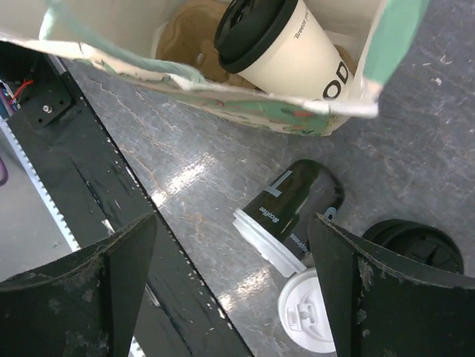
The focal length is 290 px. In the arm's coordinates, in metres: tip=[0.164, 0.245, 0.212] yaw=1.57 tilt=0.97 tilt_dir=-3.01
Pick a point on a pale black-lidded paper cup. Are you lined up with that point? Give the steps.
Pale black-lidded paper cup: pixel (297, 60)
Where the gripper would land if it went straight down: (258, 214)
Gap right in the image: about 0.038 m
Gap up in the image: about 0.125 m
Image right, in the arm's axes = (cos(yaw), sin(yaw)) = (cos(1.57), sin(1.57)) = (0.001, 1.000)
Image up, in the arm's axes = (-sin(yaw), cos(yaw)) = (-1.000, 0.001)
Move = gap right * image right + gap up * image up = 0.038 * (0.001, 1.000) + 0.125 * (-1.000, 0.001) = (-0.125, 0.038) m
Target = tip + move = (0.164, 0.245) + (-0.125, 0.038) = (0.039, 0.283) m
Length of the move = sqrt((-0.125)^2 + 0.038^2) = 0.131 m
Lined up (within 0.02 m)? 0.131 >= 0.02, so no
